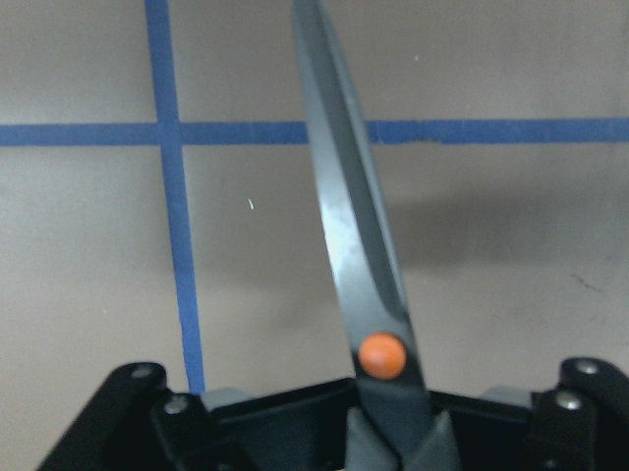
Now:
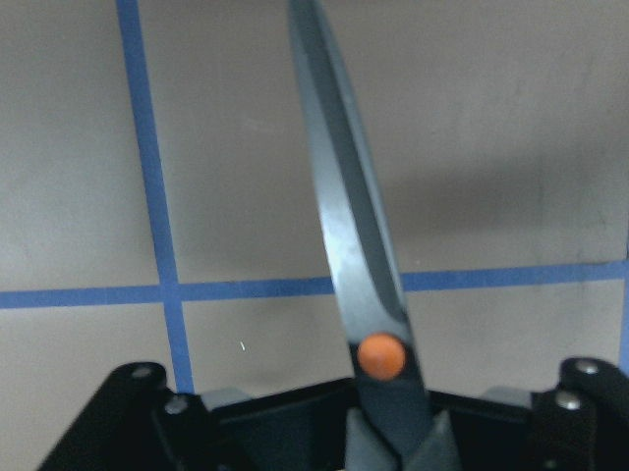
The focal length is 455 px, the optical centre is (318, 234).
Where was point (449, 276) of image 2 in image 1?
[502, 130]
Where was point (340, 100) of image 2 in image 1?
moved
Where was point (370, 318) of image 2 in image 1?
moved
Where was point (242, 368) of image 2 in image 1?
[249, 235]
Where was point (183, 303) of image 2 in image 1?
[184, 153]
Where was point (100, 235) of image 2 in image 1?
[92, 64]
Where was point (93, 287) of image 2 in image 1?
[82, 130]
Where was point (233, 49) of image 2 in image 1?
out of view
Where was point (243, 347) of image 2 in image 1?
[251, 210]
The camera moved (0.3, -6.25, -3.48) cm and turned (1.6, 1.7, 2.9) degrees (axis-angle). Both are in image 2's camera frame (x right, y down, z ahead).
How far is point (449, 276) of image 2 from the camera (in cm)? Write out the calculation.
Match in image 1: (502, 130)
Lens distortion: small
Without the rotation = (502, 130) rotated by (-1.6, -1.7, -2.9) degrees = (480, 136)
Parallax in y = 136 − 276 = -140 px
Pixels from centre = 136 − 234 = -98 px
Depth = (focal length × move down − pixels from centre × move ahead) / parallax = (455 × (-6.25) − (-98) × (-3.48)) / (-140) = (-2843.75 − 341.04) / (-140) = -3184.79 / (-140) = 22.7 cm
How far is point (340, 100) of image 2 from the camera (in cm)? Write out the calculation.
Match in image 1: it moved, so can't triangulate
Depth ≈ 11.8 cm
